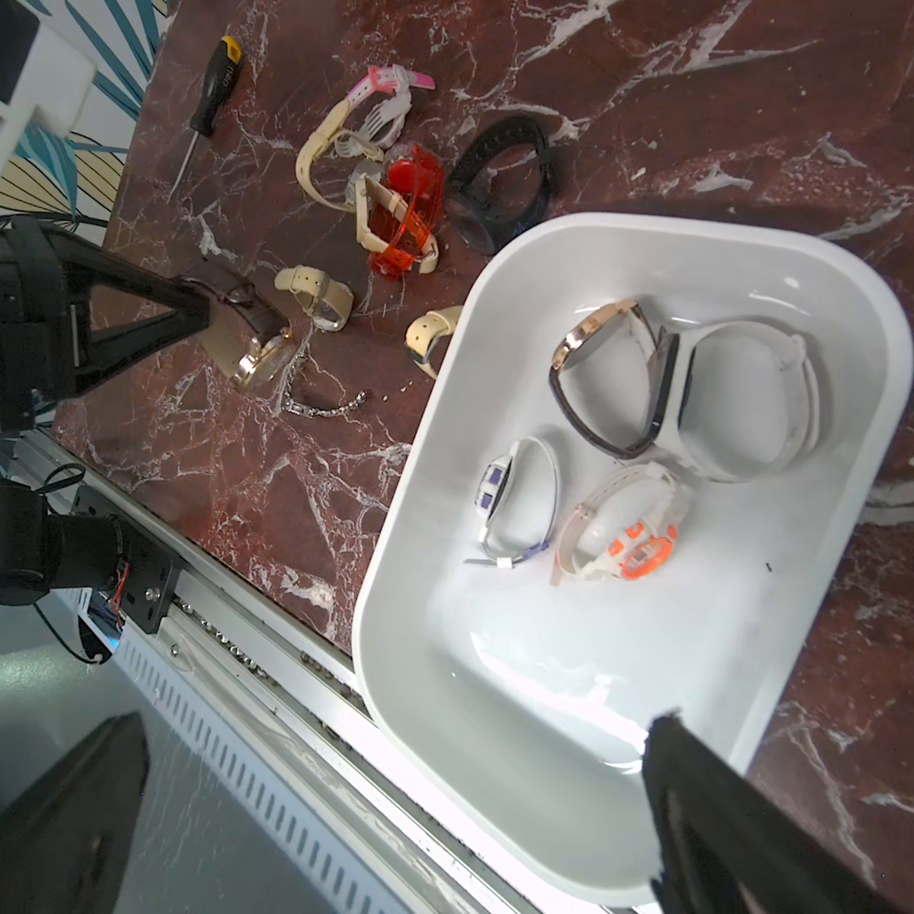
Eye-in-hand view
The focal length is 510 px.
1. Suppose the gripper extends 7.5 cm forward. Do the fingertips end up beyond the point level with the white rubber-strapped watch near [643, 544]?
no
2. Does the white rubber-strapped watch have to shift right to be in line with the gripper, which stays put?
no
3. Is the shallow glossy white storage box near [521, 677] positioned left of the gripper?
no
